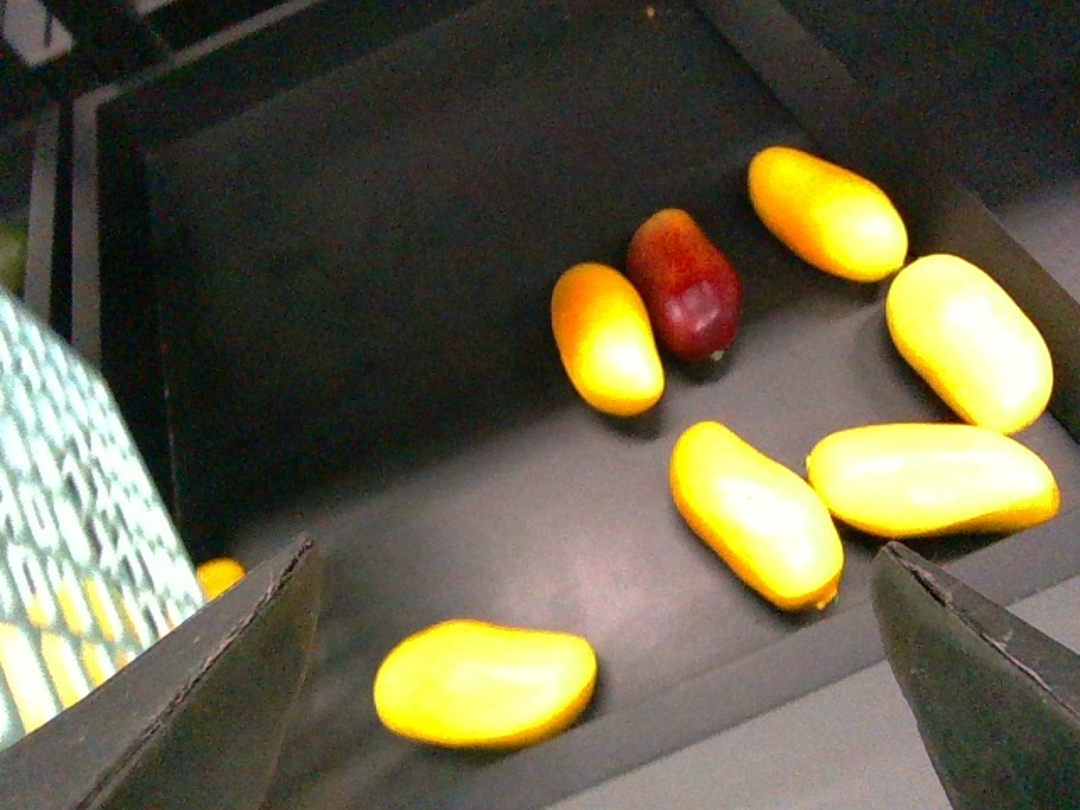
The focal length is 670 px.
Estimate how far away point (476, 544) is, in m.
0.421
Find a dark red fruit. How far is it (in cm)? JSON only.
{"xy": [684, 280], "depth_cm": 43.1}
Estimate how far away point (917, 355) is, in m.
0.390
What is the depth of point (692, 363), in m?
0.451
